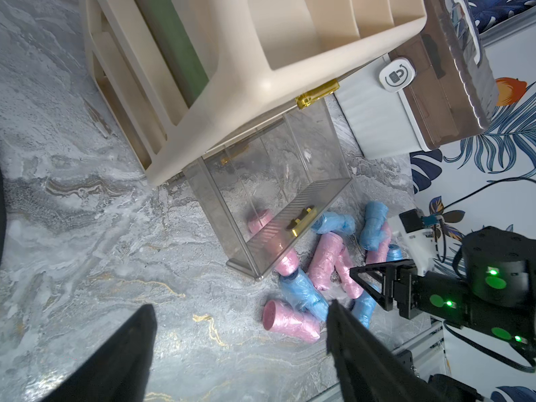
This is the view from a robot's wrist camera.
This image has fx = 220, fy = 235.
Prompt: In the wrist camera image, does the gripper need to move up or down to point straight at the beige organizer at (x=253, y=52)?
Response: up

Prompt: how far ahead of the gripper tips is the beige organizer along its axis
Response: 34 millimeters

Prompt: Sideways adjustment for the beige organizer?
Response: right 4 millimeters

